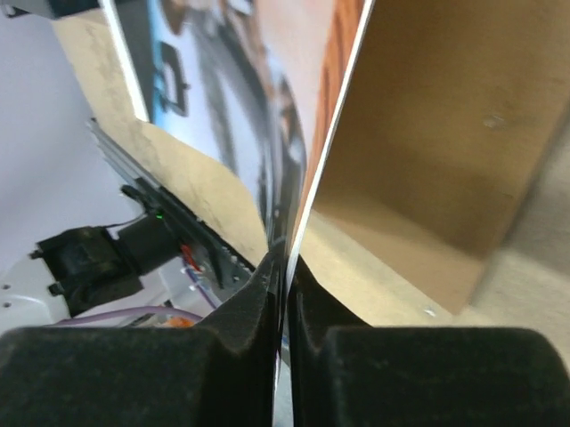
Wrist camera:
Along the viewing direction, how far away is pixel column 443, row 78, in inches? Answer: 4.3 in.
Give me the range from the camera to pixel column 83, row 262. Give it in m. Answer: 0.394 m.
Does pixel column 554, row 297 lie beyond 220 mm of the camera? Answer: No.
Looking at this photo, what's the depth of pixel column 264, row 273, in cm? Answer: 11.6 cm.
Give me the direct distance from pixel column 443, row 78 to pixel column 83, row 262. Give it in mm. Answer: 390 mm.
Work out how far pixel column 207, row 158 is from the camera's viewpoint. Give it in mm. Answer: 297 mm.
